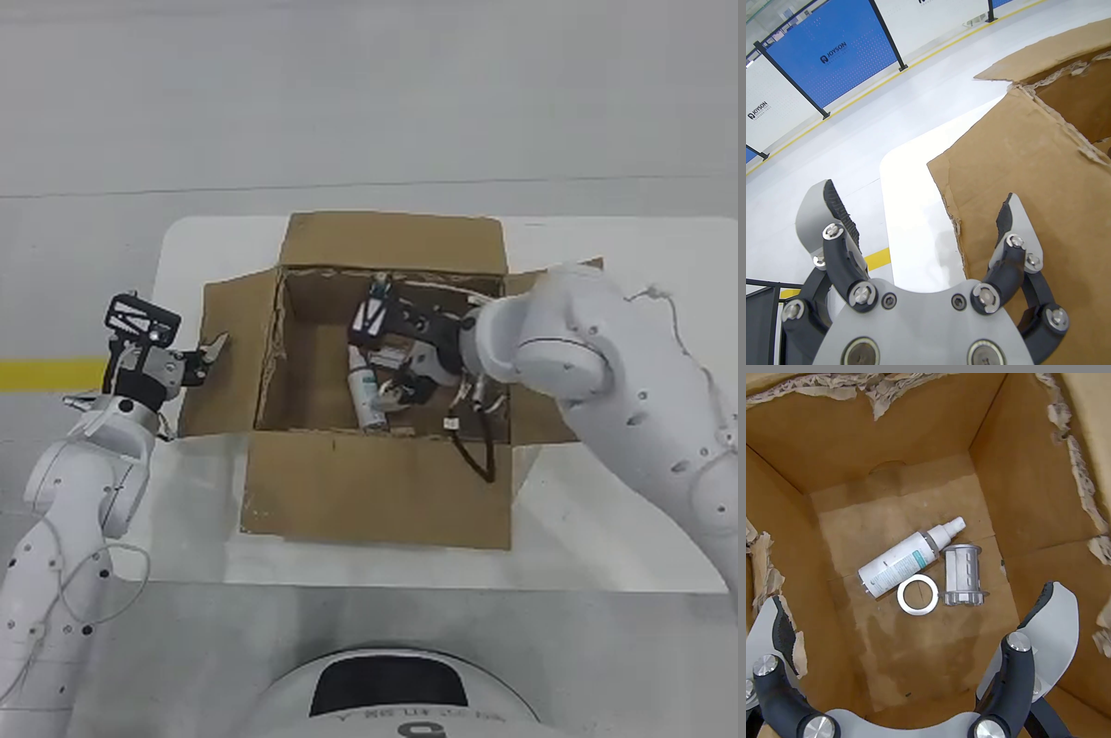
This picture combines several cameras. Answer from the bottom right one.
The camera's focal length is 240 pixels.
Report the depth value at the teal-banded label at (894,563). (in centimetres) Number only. 26.1
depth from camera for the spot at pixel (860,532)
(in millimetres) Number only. 293
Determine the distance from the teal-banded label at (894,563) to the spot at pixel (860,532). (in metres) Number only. 0.069
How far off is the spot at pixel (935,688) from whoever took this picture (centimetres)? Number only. 28.1
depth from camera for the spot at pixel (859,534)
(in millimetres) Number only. 292
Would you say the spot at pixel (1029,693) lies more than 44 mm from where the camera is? Yes
